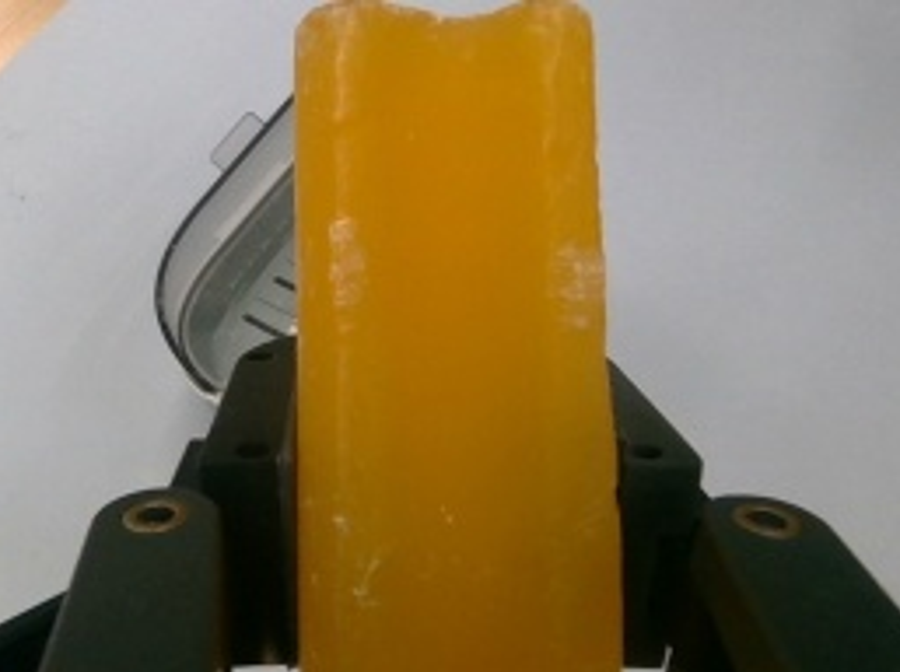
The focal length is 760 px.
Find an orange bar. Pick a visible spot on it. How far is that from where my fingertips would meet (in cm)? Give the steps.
Where the fingertips would meet: at (401, 387), depth ≈ 10.8 cm
Orange bar: at (457, 428), depth ≈ 7.8 cm
Forward = object depth − fingertip depth = 7.8 − 10.8 = -3.0 cm
Right of the fingertips ≈ 0.4 cm
Down from the fingertips ≈ 0.5 cm
Distance = √(forward² + right² + down²) = √((-3.0)² + 0.4² + 0.5²) = 3.1 cm
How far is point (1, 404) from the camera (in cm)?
27.7
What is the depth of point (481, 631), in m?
0.076
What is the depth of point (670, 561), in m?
0.082
